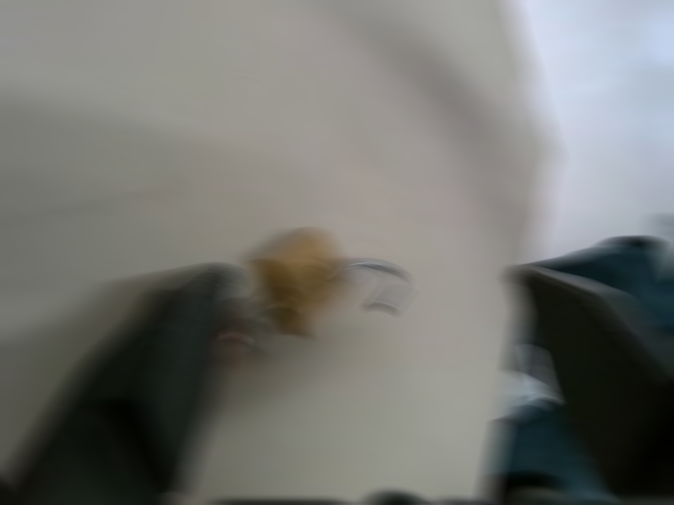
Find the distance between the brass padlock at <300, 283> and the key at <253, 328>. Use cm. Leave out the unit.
1.8
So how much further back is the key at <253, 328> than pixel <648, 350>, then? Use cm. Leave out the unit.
4.1
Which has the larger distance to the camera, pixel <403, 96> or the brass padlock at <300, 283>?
pixel <403, 96>
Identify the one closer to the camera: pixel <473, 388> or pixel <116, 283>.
pixel <116, 283>
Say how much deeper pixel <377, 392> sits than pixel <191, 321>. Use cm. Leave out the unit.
6.6
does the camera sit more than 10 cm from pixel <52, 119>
no
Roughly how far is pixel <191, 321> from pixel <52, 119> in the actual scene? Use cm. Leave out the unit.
4.6
